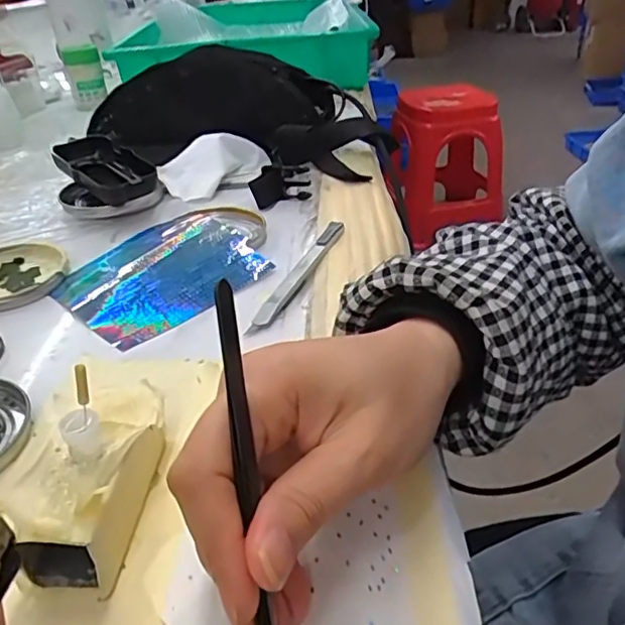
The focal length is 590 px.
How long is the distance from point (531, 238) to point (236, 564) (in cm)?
25.0

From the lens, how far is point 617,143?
31.6 cm

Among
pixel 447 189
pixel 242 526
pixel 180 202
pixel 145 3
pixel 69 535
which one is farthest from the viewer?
pixel 447 189

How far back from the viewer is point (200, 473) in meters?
0.166

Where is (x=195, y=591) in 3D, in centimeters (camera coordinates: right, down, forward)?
(-4.2, 10.0, 21.2)

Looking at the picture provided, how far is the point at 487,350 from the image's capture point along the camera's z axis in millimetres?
259

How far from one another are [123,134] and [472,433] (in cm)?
60.4

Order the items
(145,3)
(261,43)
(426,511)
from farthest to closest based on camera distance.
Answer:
1. (145,3)
2. (261,43)
3. (426,511)

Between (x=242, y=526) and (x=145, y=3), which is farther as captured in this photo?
(x=145, y=3)

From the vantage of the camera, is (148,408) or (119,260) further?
(119,260)

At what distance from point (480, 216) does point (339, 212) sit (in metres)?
1.756

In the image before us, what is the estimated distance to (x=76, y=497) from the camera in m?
0.210

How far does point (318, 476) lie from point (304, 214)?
33.6cm

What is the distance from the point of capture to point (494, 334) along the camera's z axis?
0.246m

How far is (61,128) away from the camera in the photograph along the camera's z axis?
2.764 feet

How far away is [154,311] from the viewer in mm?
374

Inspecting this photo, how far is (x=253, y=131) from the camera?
0.580 meters

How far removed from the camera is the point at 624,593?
0.267 metres

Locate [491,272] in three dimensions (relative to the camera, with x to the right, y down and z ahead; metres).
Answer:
(0.083, -0.018, 0.273)

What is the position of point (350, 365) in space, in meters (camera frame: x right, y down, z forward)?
(0.013, 0.018, 0.201)

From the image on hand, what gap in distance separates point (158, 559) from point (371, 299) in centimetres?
14.2

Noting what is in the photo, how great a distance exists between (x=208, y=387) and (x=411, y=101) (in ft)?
6.243

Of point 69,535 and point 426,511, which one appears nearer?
point 69,535
